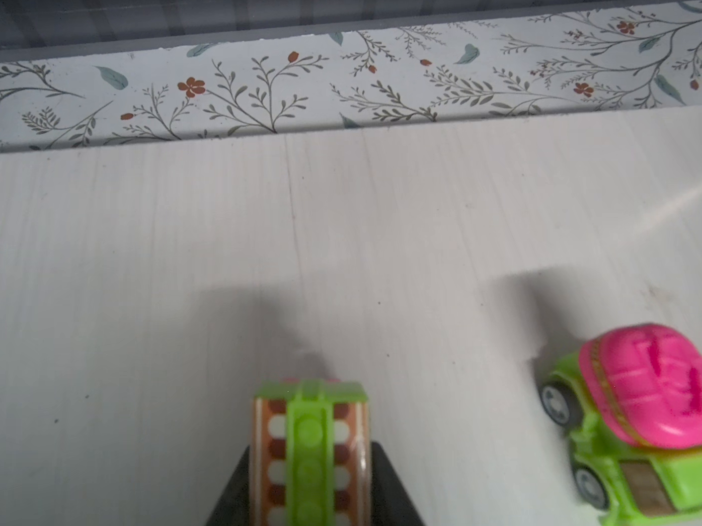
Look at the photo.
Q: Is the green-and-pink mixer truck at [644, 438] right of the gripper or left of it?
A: The green-and-pink mixer truck at [644, 438] lies to the gripper's right.
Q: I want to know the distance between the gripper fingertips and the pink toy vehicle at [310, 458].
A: Measured at the fingertips, my distance to the pink toy vehicle at [310, 458] is 29mm.
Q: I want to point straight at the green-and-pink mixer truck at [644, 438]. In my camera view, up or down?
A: Going by the hand-eye camera, the hand must shift toward the green-and-pink mixer truck at [644, 438] up.
